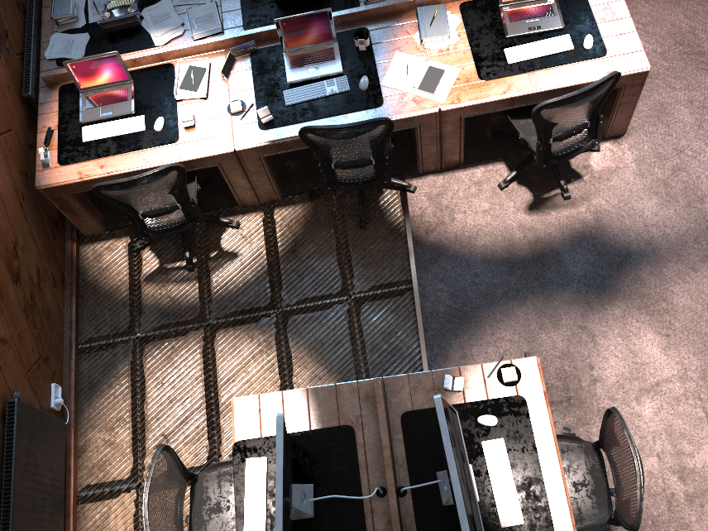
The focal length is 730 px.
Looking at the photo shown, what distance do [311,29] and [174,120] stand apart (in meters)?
1.11

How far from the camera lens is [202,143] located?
4902 millimetres

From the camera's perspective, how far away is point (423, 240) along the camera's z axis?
17.1 ft

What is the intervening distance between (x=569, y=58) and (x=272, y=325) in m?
2.67

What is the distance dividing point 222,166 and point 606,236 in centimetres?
268

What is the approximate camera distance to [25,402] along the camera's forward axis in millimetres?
4492

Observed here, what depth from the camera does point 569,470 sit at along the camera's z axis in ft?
13.2

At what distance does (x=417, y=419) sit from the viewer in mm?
3968

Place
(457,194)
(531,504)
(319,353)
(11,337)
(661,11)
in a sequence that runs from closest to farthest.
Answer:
(531,504) → (11,337) → (319,353) → (457,194) → (661,11)

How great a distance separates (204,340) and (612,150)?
3230 millimetres

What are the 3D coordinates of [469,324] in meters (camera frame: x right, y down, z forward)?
(0.78, 0.40, 4.92)

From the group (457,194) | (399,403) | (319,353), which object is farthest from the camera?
(457,194)

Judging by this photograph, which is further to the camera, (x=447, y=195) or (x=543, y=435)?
(x=447, y=195)

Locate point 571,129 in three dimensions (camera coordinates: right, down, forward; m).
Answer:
(1.39, -0.87, 4.71)

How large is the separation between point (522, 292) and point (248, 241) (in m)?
2.00

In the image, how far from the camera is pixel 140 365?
16.7 feet

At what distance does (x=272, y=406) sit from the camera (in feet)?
13.5

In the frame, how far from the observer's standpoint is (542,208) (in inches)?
205

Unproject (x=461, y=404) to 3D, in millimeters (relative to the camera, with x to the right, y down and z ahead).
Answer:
(587, 753, 3973)

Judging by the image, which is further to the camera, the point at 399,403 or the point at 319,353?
the point at 319,353

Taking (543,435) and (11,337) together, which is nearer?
(543,435)

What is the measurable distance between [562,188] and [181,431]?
3118 mm

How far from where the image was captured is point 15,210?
4.82m
